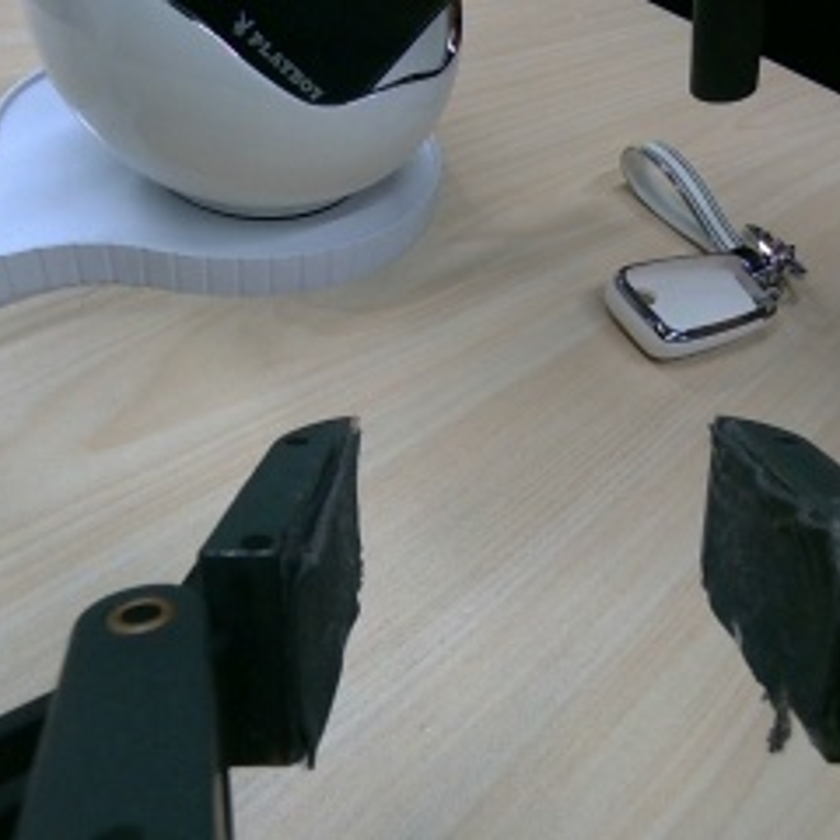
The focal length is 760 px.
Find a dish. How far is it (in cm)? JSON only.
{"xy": [239, 120], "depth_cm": 21.2}
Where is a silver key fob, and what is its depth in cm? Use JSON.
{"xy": [691, 299], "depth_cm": 28.1}
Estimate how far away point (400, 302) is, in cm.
27.0
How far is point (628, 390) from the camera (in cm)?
26.1
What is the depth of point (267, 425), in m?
0.22
